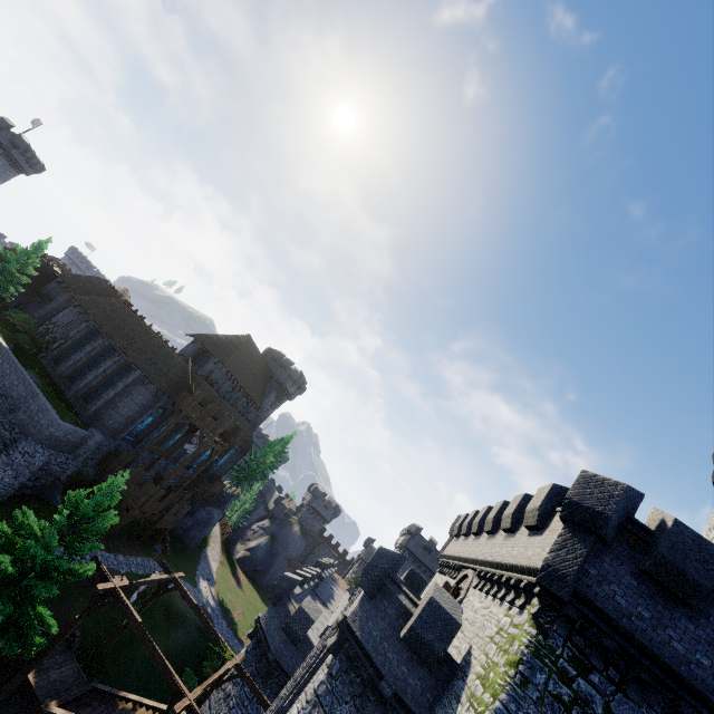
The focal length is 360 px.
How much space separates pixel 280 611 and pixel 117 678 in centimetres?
1112

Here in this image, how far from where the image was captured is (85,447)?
29500 millimetres

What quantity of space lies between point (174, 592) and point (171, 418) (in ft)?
56.2

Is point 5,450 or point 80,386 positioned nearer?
point 5,450

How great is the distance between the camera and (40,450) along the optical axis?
25969 mm

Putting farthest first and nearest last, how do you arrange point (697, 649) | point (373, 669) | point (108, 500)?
point (108, 500)
point (373, 669)
point (697, 649)

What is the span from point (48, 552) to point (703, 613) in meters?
22.2

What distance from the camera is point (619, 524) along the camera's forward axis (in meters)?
10.6

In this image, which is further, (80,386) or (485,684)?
(80,386)

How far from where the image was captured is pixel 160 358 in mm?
34969

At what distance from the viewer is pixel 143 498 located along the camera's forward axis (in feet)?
98.8

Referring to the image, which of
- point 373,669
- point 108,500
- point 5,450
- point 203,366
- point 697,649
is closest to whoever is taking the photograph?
point 697,649

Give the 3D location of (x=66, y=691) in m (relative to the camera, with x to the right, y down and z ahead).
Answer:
(-14.31, 16.45, 17.58)

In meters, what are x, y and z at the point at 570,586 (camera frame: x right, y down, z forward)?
(5.97, 6.40, 9.97)

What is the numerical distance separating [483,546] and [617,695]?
9.70 metres

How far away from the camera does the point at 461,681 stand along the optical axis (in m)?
11.8

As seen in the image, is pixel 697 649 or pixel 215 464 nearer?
pixel 697 649

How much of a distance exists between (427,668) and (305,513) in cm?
6066

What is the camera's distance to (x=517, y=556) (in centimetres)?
1374

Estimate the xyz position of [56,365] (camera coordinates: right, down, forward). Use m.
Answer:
(-29.08, 0.81, 34.53)

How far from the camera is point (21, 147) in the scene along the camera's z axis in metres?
54.5

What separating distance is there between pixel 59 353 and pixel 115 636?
1039 inches

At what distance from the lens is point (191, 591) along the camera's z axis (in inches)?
1566
